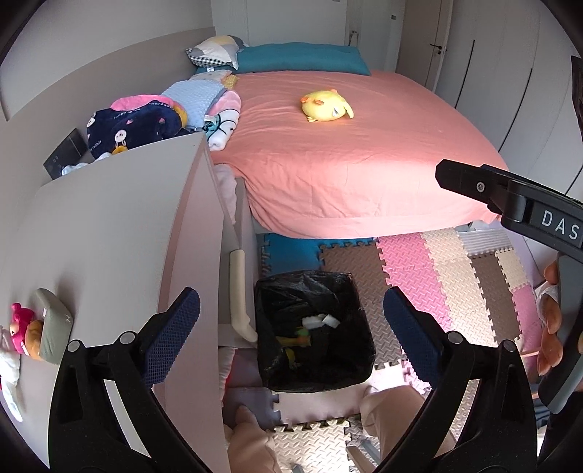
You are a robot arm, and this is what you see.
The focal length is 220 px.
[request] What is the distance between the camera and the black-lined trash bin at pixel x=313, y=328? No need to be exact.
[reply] Approximately 79 cm
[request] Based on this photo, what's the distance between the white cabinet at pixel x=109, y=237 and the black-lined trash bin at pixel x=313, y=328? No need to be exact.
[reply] Approximately 75 cm
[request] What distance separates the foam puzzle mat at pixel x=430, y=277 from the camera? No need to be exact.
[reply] Approximately 93 cm
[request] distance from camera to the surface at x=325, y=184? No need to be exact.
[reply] Approximately 75 cm
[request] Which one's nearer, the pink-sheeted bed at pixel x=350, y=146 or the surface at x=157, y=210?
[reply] The surface at x=157, y=210
